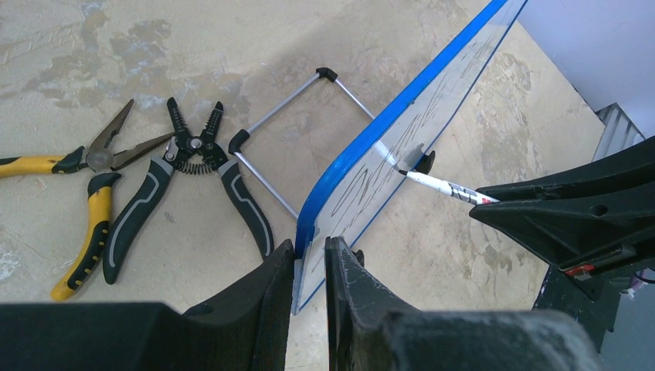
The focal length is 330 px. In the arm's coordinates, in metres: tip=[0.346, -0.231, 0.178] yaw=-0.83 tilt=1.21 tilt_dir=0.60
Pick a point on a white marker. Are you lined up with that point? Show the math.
White marker: pixel (453, 189)
Spot straight below the gripper: (255, 273)
Gap right in the image ≈ 0.126 m
Gap up in the image ≈ 0.057 m
Image right, in the arm's axes = (cos(yaw), sin(yaw)) = (cos(-0.83), sin(-0.83)) = (0.675, -0.738)
Image up, in the arm's axes = (-sin(yaw), cos(yaw)) = (0.738, 0.675)
Move = gap right * image right + gap up * image up = 0.126 * (0.675, -0.738) + 0.057 * (0.738, 0.675) = (0.127, -0.055) m
Target = tip + move = (0.346, -0.231) + (0.127, -0.055) = (0.473, -0.286) m
Distance to move = sqrt(0.127^2 + (-0.055)^2) = 0.138 m
Lined up (within 0.02 m)? 0.138 >= 0.02, so no
